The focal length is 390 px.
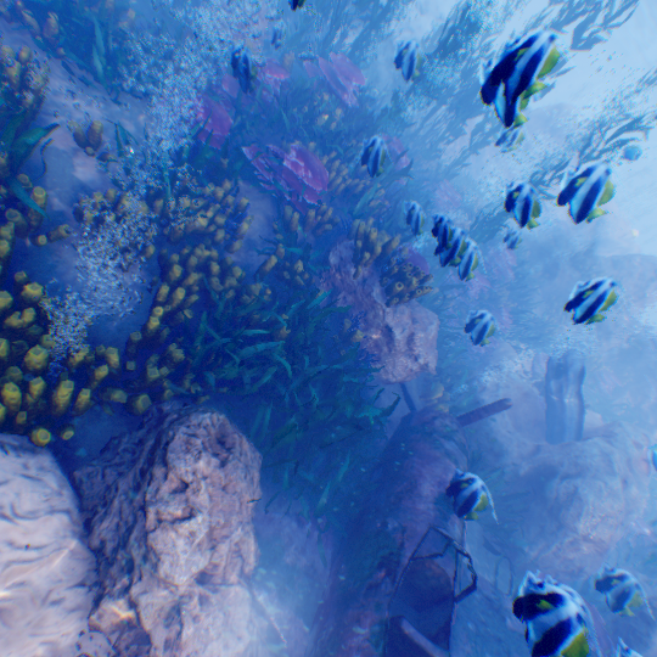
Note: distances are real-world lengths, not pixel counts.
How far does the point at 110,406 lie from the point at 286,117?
23.2ft

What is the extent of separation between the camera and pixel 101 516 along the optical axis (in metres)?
3.26

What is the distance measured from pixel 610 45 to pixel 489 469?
65605 millimetres

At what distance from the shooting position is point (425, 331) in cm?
784

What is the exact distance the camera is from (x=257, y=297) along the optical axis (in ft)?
19.2

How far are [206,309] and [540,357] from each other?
505 inches

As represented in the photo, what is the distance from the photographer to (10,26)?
20.3 ft

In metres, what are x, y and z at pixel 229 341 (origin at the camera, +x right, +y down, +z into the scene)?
(-1.34, 0.18, 5.21)

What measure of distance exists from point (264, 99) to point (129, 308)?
610 centimetres

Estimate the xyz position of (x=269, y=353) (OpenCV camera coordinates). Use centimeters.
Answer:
(-83, 36, 545)

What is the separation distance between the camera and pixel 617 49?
4888 centimetres

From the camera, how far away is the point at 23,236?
4555 millimetres

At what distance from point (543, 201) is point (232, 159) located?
805 inches

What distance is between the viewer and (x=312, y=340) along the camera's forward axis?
6.79m

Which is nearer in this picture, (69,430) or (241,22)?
(69,430)

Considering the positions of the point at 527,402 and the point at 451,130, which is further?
the point at 451,130

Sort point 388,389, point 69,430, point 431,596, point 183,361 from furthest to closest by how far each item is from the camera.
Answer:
point 388,389 → point 183,361 → point 431,596 → point 69,430

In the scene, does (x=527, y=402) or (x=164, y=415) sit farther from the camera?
(x=527, y=402)

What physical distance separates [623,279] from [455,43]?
13001 millimetres

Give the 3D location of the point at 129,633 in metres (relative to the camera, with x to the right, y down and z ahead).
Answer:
(-1.53, 2.35, 2.87)

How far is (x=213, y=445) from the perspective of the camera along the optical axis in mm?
3434

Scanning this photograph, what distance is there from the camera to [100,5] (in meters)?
7.33

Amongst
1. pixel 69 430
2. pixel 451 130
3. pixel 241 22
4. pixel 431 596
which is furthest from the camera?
pixel 451 130
